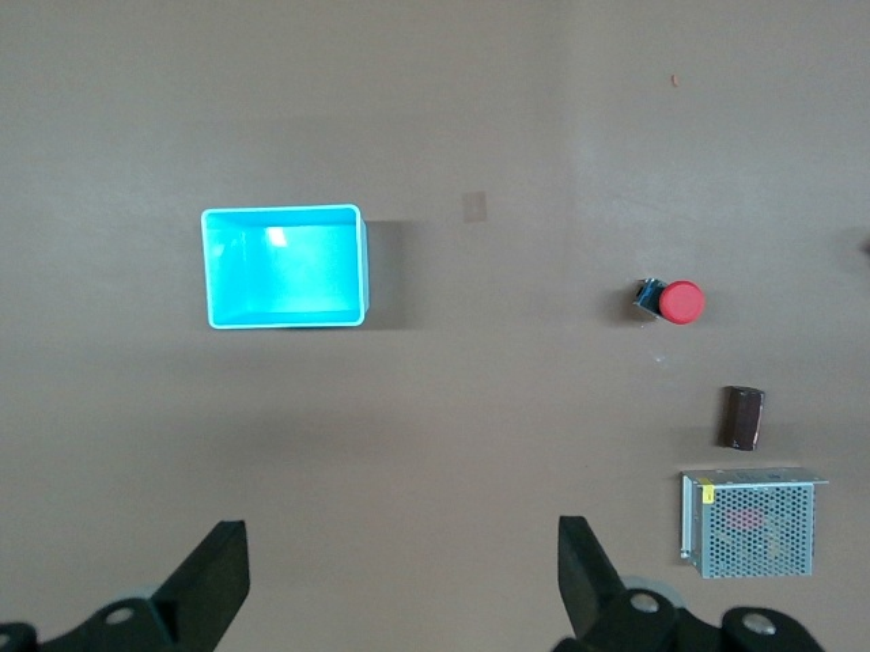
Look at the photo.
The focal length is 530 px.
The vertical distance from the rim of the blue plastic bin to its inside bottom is 69 millimetres.
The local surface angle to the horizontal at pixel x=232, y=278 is 81 degrees.
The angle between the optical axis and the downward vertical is 6 degrees.
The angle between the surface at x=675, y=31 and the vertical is 90 degrees.
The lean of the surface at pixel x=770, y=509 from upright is 87 degrees.
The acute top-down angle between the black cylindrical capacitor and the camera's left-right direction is 86 degrees.
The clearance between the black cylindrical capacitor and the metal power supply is 24 millimetres.
